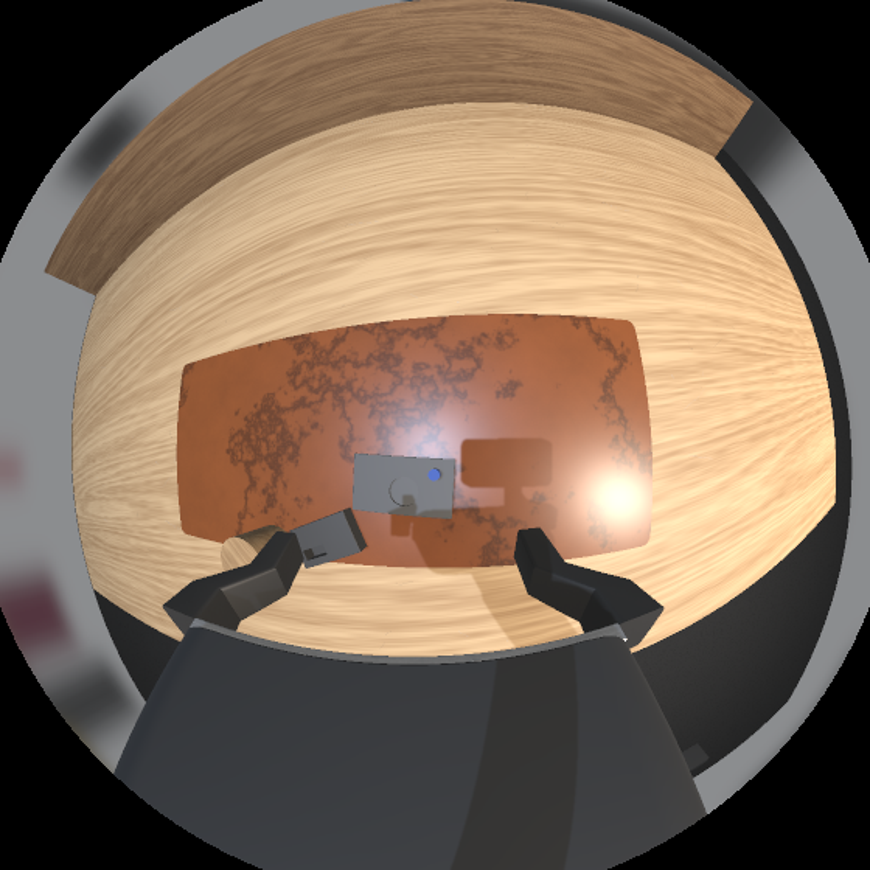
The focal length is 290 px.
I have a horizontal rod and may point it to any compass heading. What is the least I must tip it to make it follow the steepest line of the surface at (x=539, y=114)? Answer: ~0 degrees
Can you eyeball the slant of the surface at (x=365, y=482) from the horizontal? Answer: ~0 degrees
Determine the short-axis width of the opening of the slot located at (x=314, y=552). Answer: ~1 cm
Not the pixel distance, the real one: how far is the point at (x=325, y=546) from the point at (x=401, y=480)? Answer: ~10 cm
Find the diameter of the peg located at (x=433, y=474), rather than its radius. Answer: ~1 cm
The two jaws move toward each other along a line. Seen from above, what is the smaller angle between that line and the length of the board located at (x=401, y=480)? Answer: ~5 degrees
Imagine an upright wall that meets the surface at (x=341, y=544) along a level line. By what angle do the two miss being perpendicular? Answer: ~0 degrees
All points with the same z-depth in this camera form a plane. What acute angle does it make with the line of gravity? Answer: ~83 degrees
